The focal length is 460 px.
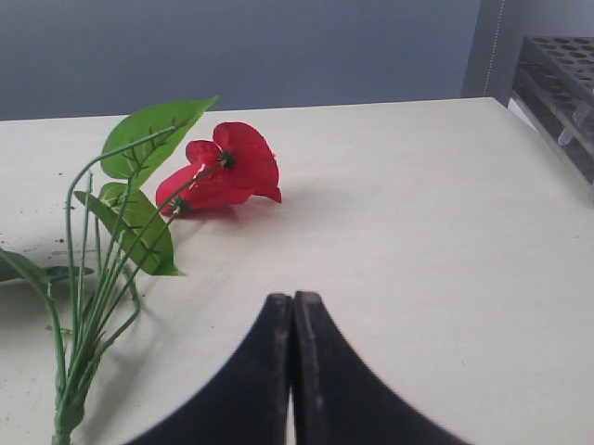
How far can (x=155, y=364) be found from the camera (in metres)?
0.319

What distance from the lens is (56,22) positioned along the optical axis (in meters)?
0.855

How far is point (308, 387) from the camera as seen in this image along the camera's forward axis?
7.5cm

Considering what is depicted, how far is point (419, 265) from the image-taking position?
0.397 m

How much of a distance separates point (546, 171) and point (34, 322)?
0.524 m

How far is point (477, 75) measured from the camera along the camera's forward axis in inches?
37.90

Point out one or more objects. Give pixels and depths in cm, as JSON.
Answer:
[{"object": "dark rack", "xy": [561, 93], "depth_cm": 52.7}]

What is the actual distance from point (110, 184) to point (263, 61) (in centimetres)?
59.3

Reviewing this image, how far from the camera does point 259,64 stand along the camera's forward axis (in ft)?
3.052

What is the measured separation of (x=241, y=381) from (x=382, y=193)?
1.403 ft

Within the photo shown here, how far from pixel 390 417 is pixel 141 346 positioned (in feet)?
0.994

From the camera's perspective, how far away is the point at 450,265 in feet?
1.299

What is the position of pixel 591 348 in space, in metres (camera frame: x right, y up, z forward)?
(0.208, -0.102, 0.325)

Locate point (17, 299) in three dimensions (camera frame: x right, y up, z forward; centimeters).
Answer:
(-22.4, -7.7, 37.1)

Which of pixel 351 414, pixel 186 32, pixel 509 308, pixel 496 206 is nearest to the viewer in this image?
pixel 351 414

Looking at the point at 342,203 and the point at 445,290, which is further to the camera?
the point at 342,203

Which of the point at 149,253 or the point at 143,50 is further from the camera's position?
the point at 143,50

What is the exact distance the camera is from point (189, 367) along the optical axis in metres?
0.316
